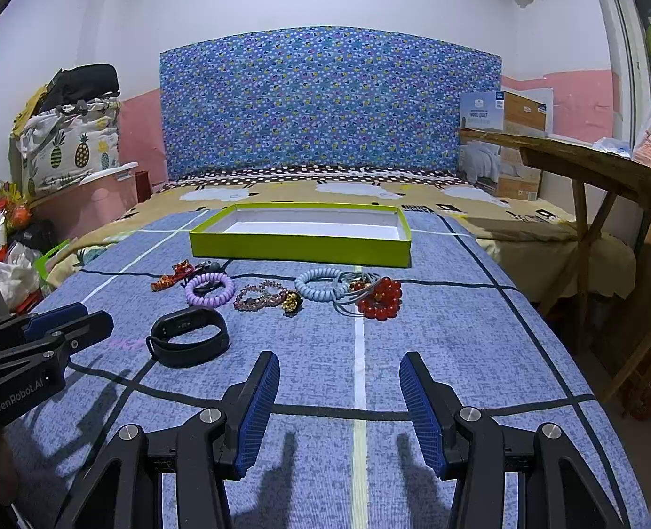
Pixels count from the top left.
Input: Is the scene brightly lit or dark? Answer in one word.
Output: Bright
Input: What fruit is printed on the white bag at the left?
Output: Pineapples
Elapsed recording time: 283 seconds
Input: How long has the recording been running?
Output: 283 seconds
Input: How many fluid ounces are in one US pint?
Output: 16 fluid ounces
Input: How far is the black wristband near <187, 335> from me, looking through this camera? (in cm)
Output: 21.0 centimetres
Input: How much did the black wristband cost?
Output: Can't tell from the photo
